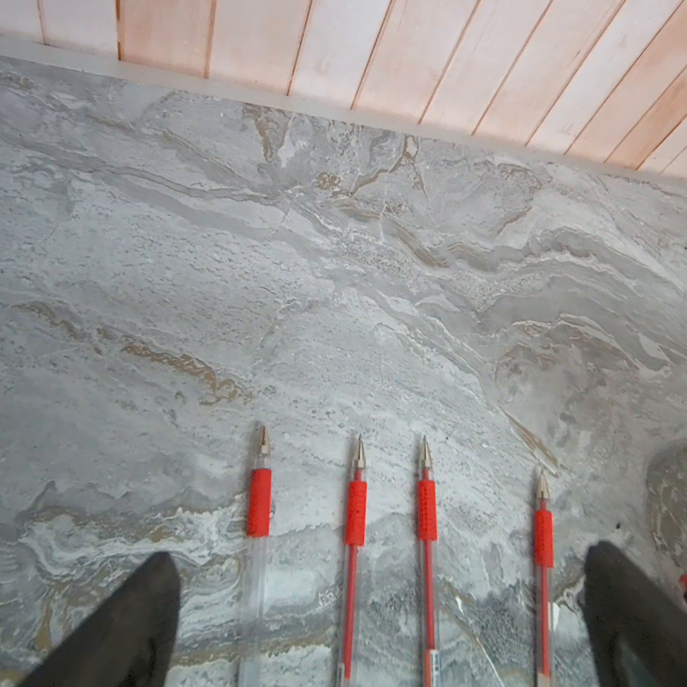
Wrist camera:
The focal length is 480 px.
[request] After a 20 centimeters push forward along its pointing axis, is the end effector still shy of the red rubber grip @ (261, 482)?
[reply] Nope
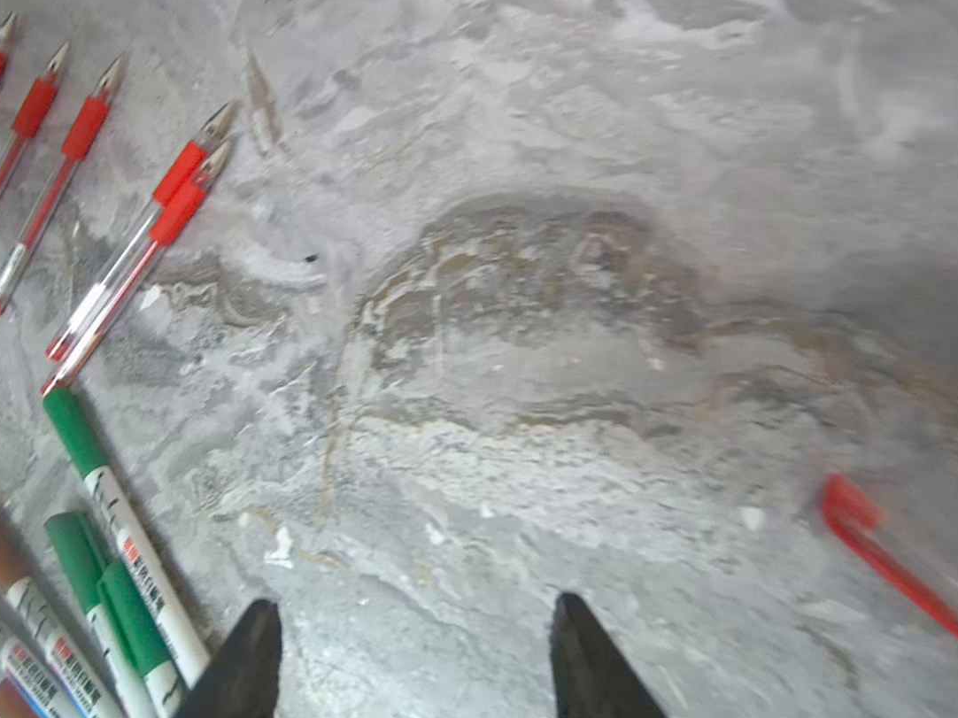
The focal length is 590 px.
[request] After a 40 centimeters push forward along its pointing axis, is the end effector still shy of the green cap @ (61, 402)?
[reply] Nope
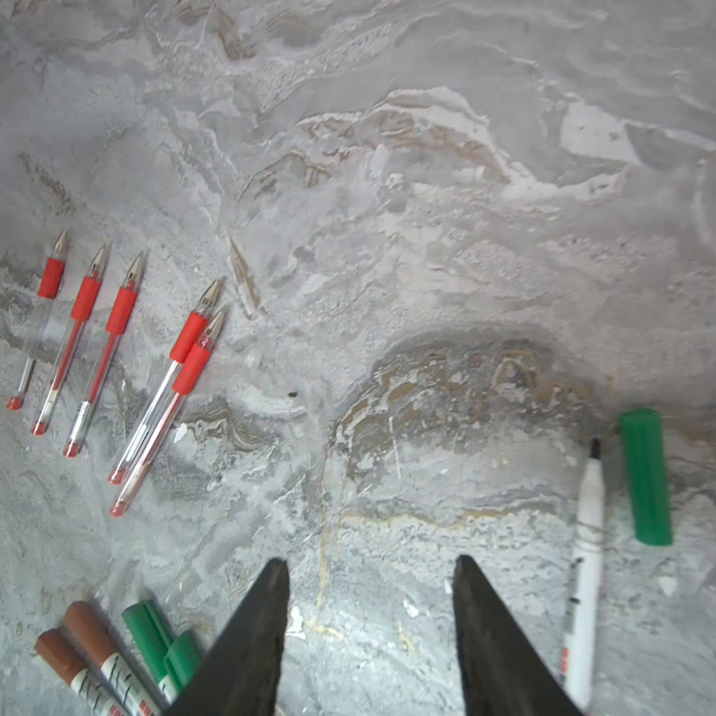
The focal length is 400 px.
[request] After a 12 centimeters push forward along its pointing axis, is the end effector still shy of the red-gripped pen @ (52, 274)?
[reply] Yep
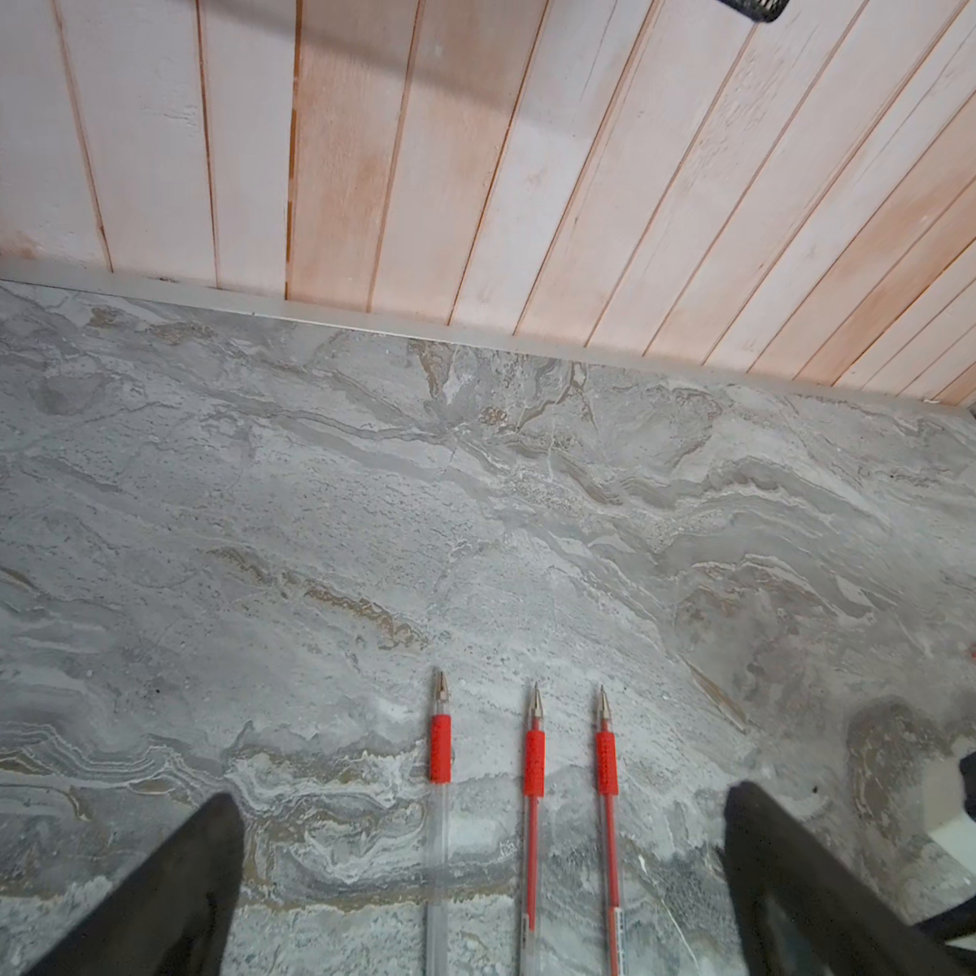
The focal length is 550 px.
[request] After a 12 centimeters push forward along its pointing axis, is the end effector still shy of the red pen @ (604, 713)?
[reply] Yep
